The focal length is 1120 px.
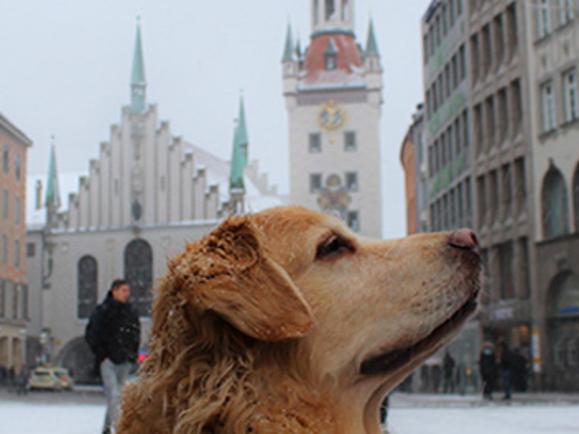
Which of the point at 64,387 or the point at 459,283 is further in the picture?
the point at 64,387

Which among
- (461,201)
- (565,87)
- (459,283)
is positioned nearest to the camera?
(459,283)

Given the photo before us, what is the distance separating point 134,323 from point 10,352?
59.8 metres

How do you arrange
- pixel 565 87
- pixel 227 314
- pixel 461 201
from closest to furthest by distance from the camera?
1. pixel 227 314
2. pixel 565 87
3. pixel 461 201

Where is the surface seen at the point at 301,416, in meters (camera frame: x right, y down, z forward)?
(0.03, 0.45, 2.57)

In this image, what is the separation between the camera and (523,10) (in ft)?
133

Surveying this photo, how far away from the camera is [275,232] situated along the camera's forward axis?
292 cm

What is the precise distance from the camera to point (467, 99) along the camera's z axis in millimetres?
47681

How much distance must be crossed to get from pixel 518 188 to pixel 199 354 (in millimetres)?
39838

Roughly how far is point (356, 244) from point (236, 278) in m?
0.58

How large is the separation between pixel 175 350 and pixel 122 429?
0.22 meters

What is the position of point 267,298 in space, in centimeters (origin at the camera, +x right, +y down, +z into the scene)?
(-5, 18, 254)

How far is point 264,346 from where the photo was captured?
103 inches

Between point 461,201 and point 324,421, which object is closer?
point 324,421

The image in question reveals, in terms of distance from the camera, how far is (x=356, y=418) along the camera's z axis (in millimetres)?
2781

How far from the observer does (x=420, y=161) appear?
66.6 metres

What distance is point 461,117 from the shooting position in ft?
162

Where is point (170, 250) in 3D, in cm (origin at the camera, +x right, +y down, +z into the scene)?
(-34, 9, 316)

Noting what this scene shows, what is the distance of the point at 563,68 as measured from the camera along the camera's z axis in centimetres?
3748

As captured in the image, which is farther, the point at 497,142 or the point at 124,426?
the point at 497,142

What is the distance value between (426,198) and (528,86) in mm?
22035

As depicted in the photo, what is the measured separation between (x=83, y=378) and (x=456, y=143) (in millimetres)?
37534

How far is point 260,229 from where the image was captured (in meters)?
2.89
